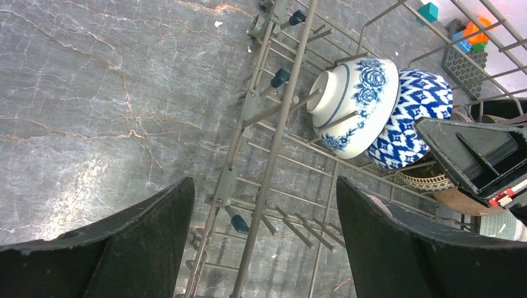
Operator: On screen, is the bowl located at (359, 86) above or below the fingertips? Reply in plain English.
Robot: The bowl located at (359, 86) appears above the fingertips in the camera image.
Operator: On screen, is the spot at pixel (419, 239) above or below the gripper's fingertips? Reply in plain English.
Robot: In the photo, the spot at pixel (419, 239) is below the gripper's fingertips.
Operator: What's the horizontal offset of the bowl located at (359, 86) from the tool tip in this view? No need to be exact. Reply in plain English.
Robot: Lining my fingers up with the bowl located at (359, 86) takes a sideways move of 4 inches right.
